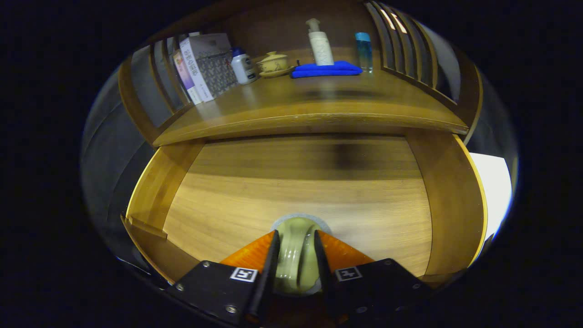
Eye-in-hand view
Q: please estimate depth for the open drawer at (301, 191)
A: About 21.0 centimetres.
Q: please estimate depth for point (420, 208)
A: About 14.8 centimetres.
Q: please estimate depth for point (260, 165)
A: About 25.9 centimetres.
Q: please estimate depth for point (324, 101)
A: About 14.4 centimetres.
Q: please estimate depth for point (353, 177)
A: About 20.7 centimetres.
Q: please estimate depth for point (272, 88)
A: About 21.9 centimetres.
